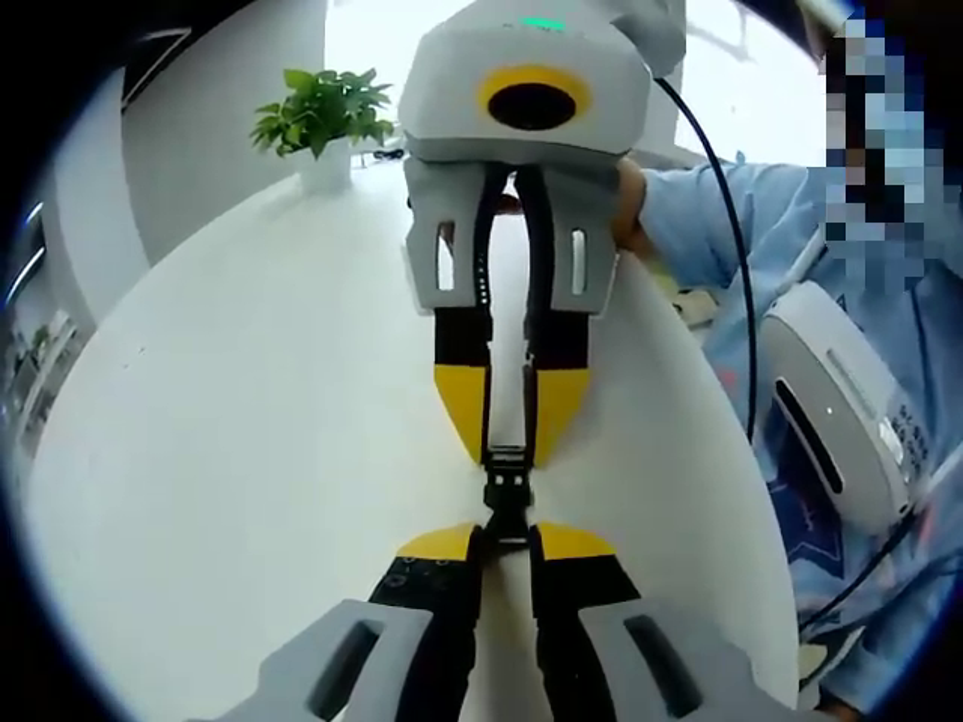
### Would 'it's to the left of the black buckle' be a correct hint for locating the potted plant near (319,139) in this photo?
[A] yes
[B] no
A

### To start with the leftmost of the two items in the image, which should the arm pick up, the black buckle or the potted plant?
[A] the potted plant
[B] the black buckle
A

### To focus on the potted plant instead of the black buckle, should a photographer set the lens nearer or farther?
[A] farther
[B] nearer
A

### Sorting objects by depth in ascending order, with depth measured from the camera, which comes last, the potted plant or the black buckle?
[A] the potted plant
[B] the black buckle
A

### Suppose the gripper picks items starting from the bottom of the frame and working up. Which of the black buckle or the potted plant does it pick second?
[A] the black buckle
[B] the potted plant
B

